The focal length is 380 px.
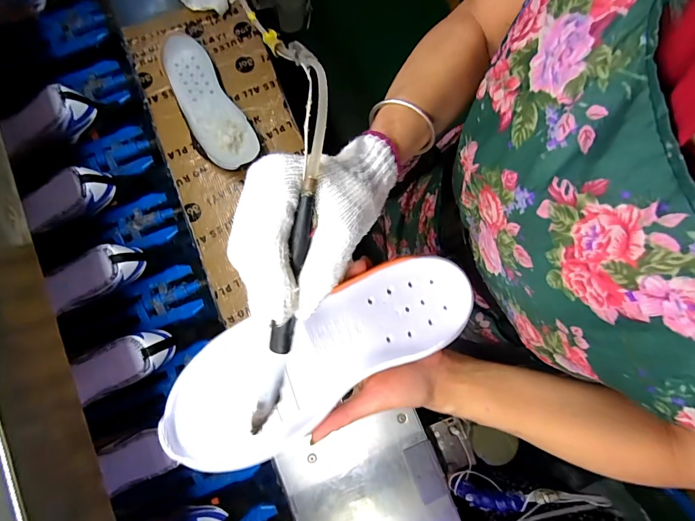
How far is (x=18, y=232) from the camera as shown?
59.1cm

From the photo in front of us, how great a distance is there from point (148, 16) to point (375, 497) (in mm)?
915

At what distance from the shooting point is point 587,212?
200 millimetres

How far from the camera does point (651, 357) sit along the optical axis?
0.197 m

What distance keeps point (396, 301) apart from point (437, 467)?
1.355 feet

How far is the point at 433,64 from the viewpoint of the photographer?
1.099 feet

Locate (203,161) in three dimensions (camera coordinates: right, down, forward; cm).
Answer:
(-24.9, -17.2, 66.2)

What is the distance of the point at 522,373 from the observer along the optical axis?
1.144 ft

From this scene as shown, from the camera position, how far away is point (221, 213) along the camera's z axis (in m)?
0.649

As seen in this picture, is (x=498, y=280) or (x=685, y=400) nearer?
(x=685, y=400)

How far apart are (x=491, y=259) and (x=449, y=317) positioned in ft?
0.214

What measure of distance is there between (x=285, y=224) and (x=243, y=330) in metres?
0.112

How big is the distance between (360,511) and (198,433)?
1.439 feet

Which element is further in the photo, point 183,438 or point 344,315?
point 344,315

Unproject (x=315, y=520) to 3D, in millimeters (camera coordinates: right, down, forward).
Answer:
(-48, 395, 581)

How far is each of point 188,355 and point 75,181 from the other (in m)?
0.322

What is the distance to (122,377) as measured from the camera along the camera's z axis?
559mm

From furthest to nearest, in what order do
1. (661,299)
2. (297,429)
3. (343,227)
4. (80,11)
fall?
(80,11) → (297,429) → (343,227) → (661,299)

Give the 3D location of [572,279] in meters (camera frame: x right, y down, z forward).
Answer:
(0.126, 0.010, 0.215)

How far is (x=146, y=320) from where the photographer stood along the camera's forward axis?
2.129 feet

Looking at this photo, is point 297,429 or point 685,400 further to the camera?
point 297,429

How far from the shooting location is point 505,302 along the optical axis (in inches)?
12.44

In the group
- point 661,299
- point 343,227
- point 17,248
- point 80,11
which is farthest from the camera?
point 80,11
